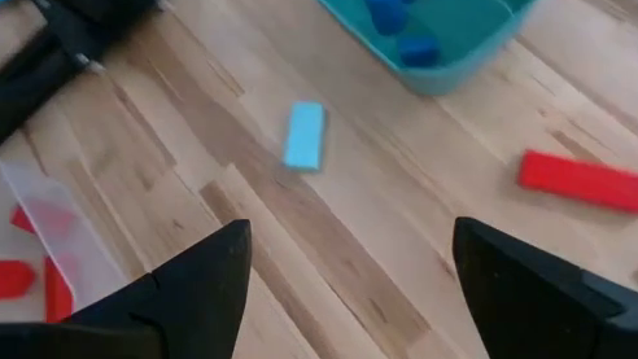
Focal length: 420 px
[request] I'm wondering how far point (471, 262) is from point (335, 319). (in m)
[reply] Best guess: 0.284 m.
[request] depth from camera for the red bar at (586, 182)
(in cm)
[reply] It's 32.0 cm away.
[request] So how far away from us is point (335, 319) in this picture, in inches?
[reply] Somewhere near 14.2 in.
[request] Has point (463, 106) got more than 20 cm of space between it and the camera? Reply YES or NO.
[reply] YES
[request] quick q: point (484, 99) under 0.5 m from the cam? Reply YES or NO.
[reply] YES
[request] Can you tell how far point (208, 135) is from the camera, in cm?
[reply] 42.8 cm or so.
